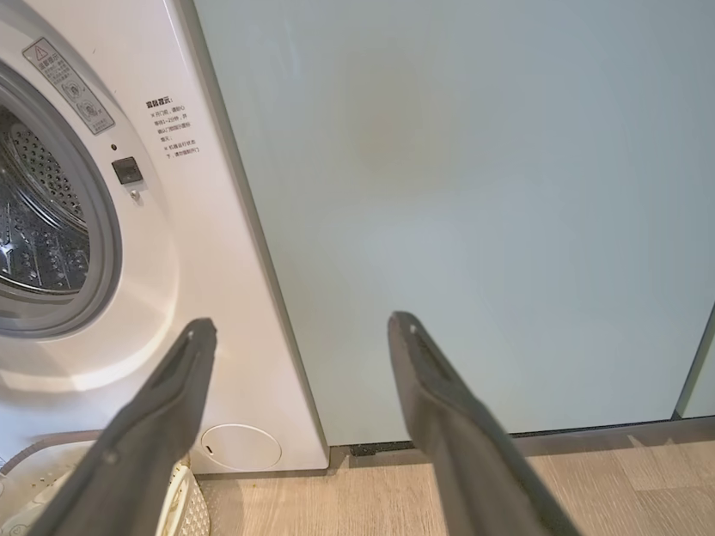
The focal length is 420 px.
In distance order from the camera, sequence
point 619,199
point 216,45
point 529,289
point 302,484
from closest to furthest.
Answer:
1. point 216,45
2. point 619,199
3. point 529,289
4. point 302,484

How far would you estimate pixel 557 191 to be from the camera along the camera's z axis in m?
0.352

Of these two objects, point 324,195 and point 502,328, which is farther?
point 502,328

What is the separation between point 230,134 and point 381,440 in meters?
0.403

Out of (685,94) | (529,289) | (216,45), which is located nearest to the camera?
(216,45)

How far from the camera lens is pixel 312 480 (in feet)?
1.904

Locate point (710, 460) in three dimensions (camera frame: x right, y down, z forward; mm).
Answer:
(442, 243, 556)

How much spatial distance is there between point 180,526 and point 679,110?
58.9 cm

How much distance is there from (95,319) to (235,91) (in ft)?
1.029

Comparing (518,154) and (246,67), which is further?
(518,154)

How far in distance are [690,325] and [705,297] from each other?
0.111 feet

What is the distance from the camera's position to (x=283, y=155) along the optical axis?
32.5 centimetres

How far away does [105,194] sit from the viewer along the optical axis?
0.355m

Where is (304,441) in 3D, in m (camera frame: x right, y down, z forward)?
(-0.069, 0.224, 0.528)

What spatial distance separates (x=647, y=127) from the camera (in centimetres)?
32.7

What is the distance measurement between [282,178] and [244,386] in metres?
0.259

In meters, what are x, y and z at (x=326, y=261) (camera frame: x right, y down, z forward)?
(-0.030, -0.005, 0.378)

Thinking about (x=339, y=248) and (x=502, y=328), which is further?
(x=502, y=328)

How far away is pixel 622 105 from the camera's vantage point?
317mm

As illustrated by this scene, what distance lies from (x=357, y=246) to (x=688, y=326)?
334 millimetres

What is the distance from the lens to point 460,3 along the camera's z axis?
10.93 inches

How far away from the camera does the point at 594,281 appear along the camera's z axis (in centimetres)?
40.0

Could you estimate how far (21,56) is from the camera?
0.938ft
